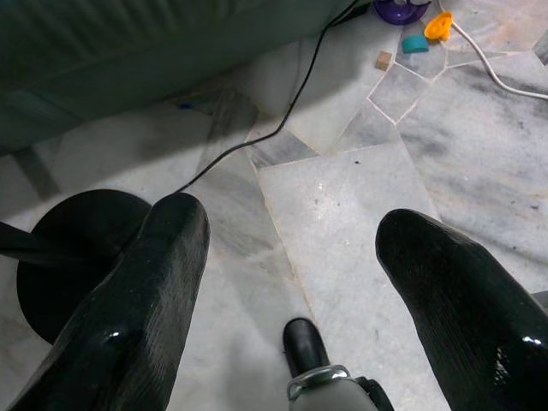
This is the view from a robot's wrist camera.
Q1. Give me the difference in range between the surface at (x=355, y=114) and the surface at (x=473, y=354), the first being farther. Reply in plain English.
A1. The surface at (x=355, y=114) sits 63.1 cm further back.

Q2. distance from camera to the surface at (x=195, y=135)? Reply in plain English.
A2. 69.6 cm.

Q3. Checking: how far is the surface at (x=211, y=110) from my camera right now? Reply in plain English.
A3. The depth is 70.3 cm.

Q4. What's the distance to the surface at (x=471, y=244) from the camera position? Reply in plain English.
A4. Looks like 7.4 cm.

Q5. For this image, determine the depth of the surface at (x=503, y=187). Reply in plain English.
A5. Approximately 66.1 cm.

